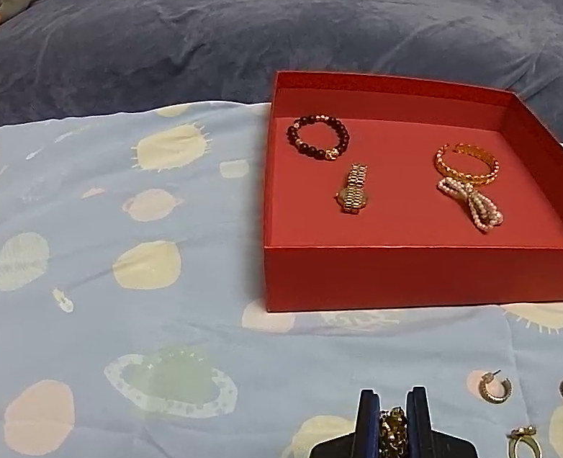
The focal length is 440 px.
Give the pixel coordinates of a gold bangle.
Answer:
[466, 162]

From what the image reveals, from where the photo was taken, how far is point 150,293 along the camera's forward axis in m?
0.257

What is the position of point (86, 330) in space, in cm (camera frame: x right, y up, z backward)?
(-11.6, -5.3, -23.6)

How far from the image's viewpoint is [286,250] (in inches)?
8.60

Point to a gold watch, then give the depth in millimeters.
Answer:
[355,189], 326 millimeters

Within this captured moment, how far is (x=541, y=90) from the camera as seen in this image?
78.4cm

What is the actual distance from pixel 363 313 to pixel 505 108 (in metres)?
0.298

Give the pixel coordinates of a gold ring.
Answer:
(522, 448)

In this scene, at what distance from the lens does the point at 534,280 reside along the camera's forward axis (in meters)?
0.236

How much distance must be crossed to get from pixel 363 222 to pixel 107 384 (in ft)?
0.649

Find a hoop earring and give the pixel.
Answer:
[495,387]

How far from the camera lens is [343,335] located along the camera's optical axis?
23.5 cm

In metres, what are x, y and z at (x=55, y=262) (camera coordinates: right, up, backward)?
(-0.156, -0.016, -0.277)

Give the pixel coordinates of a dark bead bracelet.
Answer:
[319,137]

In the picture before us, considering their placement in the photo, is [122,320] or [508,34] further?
[508,34]

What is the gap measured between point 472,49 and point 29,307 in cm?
83.9

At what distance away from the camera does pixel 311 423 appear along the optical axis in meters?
0.196

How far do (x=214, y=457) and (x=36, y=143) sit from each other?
0.362m

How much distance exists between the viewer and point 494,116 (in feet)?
1.355

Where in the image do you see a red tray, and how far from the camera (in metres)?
(438, 272), 0.230 metres

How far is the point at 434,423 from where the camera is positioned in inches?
7.61

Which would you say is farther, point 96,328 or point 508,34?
point 508,34

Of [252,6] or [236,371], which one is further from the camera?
[252,6]
